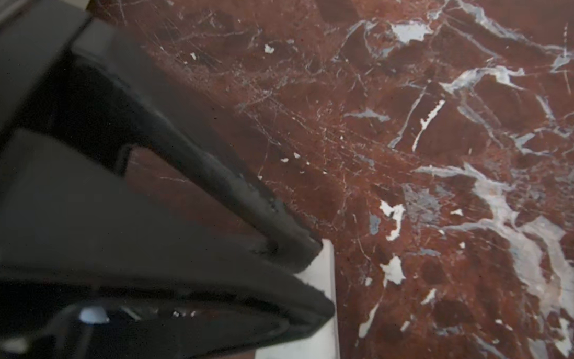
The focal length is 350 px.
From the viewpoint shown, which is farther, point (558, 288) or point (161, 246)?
point (558, 288)

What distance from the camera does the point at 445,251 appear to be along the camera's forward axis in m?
0.147

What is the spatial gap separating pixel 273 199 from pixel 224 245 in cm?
2.9

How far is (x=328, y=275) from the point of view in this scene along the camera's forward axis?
117 millimetres

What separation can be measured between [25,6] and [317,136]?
11.9 cm

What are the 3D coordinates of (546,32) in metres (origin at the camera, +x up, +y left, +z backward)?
(0.073, -0.138, -0.190)

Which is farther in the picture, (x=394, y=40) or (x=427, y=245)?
(x=394, y=40)

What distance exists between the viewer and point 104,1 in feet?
0.730

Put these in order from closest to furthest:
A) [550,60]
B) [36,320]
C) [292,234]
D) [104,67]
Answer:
[36,320]
[104,67]
[292,234]
[550,60]

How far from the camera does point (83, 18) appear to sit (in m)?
0.077

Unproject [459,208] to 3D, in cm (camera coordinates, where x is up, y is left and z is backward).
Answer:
(-1.2, -7.6, -15.4)

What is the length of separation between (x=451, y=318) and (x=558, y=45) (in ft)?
0.486

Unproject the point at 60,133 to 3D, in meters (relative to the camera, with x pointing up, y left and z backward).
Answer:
(0.009, 0.050, -0.079)

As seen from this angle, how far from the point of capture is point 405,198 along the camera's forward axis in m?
0.157

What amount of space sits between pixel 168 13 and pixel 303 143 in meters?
0.117

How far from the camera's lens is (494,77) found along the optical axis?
18.0 centimetres

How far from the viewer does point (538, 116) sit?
0.557 ft

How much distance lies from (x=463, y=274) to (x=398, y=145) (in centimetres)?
6.0

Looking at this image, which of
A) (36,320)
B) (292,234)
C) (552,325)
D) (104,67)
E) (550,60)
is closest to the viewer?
(36,320)

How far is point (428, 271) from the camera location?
14.4cm

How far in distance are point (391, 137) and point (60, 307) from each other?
0.150m

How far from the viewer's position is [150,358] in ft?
0.271

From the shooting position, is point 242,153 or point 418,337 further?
point 242,153
